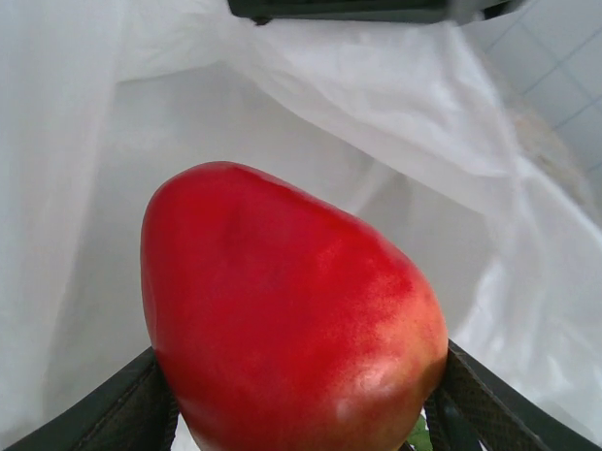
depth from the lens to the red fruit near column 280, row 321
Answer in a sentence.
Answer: It's 72mm away.
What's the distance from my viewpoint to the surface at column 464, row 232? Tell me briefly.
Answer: Depth: 320mm.
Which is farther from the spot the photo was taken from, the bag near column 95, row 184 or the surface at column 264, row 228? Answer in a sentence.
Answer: The bag near column 95, row 184 is the more distant one.
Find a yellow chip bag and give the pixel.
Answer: I don't see a yellow chip bag.
